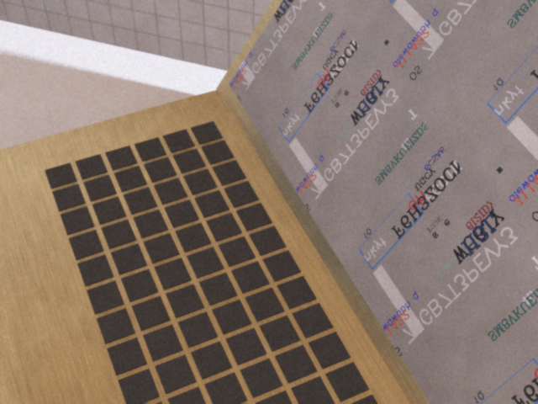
**Question:** Give me the range from the camera to the point at [259, 4].
**Answer:** Approximately 80.7 cm

**Question:** Now determine: the point at [493, 34] or the point at [14, 69], which is farther from the camera?
**Answer:** The point at [14, 69]

**Question:** Determine whether the point at [330, 234] is located at a distance greater than 70 cm from the camera.
**Answer:** No

**Question:** How far from the camera would you say the point at [447, 400] is?
**Answer:** Approximately 33.6 cm

**Question:** Along the viewing direction, how far away is the point at [210, 59]?
**Answer:** Approximately 88.8 cm

**Question:** Could you estimate how far the point at [253, 296] is from the camera?
**Answer:** Approximately 38.8 cm

**Question:** How far from the point at [493, 34] is the point at [330, 234]?
**Answer:** Approximately 13.5 cm

